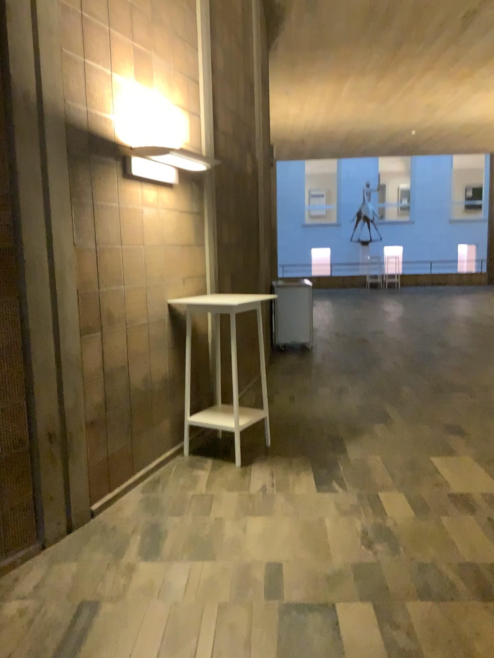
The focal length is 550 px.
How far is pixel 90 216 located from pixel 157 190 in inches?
29.3

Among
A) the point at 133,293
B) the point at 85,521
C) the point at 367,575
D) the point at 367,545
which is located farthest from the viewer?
the point at 133,293

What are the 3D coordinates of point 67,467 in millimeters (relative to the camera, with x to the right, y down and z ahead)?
(-970, 792, 2977)

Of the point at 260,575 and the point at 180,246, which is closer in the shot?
the point at 260,575

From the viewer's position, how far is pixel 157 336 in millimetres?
3814

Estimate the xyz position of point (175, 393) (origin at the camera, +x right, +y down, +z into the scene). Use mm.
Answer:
(-527, 531, 4078)

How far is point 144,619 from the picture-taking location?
2260 millimetres

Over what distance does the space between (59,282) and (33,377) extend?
505mm

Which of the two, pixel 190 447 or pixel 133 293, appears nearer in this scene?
pixel 133 293

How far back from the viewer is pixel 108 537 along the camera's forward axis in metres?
2.91

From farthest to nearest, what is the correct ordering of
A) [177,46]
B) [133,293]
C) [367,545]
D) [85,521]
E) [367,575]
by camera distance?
[177,46] → [133,293] → [85,521] → [367,545] → [367,575]

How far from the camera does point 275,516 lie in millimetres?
3078

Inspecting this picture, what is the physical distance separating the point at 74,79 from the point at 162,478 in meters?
2.48

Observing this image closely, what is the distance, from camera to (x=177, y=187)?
401 centimetres

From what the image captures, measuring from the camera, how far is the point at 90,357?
3.16m

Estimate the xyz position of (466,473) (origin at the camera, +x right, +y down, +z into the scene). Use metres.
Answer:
(1.43, 0.99, 3.58)

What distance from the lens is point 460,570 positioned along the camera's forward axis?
254cm

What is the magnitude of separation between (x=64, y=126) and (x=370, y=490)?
8.91 ft

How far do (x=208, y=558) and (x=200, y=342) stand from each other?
1908mm

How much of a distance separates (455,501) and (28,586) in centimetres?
233

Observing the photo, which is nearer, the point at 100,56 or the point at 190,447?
the point at 100,56

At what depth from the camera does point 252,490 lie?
3.40 metres

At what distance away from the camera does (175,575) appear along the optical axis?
256 centimetres
